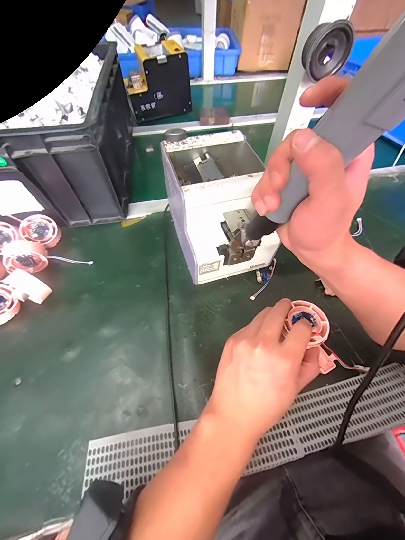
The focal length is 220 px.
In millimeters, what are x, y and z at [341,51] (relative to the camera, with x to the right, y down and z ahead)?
(169, -265, 261)

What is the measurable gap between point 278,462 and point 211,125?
750 millimetres

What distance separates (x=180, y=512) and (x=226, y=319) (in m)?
0.193

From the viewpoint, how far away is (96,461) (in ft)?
0.742

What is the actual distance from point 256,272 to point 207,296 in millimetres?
91

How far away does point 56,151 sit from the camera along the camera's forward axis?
29.4 cm

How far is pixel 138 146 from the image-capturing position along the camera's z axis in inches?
26.89

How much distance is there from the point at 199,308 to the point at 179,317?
0.031 meters

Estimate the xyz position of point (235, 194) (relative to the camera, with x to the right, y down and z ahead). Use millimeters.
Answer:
(40, -92, 263)

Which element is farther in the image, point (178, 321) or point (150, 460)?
point (178, 321)

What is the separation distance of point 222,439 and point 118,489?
0.091 metres

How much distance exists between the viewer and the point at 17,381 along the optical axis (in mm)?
269

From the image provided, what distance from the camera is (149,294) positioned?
333mm

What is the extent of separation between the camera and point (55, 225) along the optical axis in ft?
1.255

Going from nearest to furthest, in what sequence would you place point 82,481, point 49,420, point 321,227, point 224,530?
point 321,227
point 82,481
point 49,420
point 224,530

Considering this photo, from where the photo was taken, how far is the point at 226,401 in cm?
20.5

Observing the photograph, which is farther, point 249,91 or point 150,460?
point 249,91

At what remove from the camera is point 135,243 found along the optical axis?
0.401 meters

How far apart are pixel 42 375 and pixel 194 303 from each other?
0.707 feet

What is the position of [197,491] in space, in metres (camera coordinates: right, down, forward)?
(-0.004, 0.180, 0.175)

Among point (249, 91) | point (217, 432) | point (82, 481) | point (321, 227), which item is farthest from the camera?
point (249, 91)

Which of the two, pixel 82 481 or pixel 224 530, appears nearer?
pixel 82 481

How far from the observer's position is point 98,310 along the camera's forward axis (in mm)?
320
